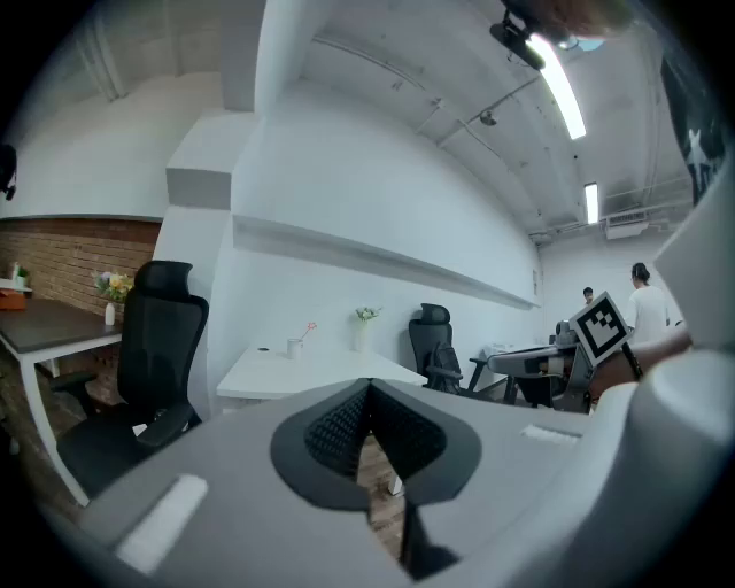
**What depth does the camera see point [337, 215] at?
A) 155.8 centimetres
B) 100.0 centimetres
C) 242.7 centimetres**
B)

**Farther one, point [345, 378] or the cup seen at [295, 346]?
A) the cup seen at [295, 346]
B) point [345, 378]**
A)

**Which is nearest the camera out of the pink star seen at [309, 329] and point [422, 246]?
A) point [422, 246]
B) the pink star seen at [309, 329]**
B)

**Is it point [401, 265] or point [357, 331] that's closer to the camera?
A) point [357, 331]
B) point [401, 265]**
A)

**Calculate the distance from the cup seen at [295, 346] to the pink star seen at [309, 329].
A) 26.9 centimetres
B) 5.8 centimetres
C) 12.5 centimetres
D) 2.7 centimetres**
A)

